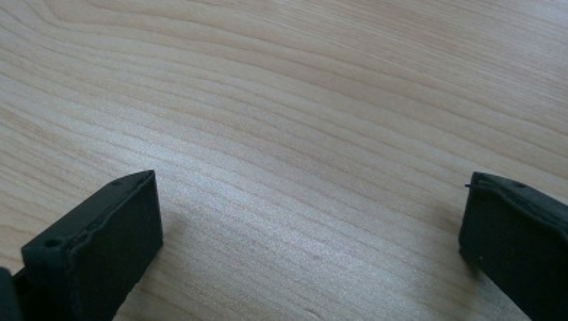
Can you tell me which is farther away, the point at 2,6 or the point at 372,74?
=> The point at 2,6
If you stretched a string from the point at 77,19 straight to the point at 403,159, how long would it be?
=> 156 mm
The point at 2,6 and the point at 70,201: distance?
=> 114 mm
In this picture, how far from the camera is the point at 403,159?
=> 112 mm
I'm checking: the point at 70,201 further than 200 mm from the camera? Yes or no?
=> No
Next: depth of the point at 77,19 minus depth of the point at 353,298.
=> 52 mm
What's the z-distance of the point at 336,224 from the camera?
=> 102 mm
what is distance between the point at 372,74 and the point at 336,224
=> 64 mm
